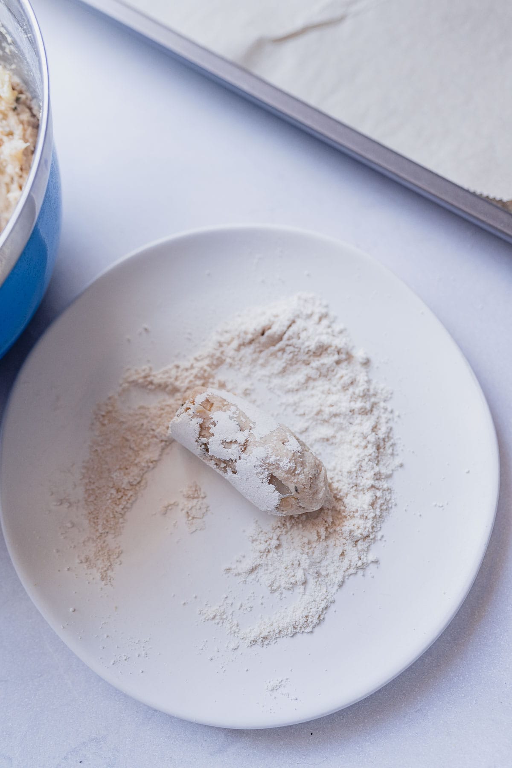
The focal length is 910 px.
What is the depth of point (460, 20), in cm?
46.9
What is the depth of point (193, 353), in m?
0.43
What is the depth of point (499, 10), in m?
0.47
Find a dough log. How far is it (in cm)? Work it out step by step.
Position in the image: (252, 453)
Edges: (183, 404), (330, 505)
Apparent size = √((330 - 183)² + (505 - 404)²) = 178 px
Real size ≈ 7.8 cm
Distance = focal length · real size / apparent size = 910 · 7.8 / 178 = 39.9 cm
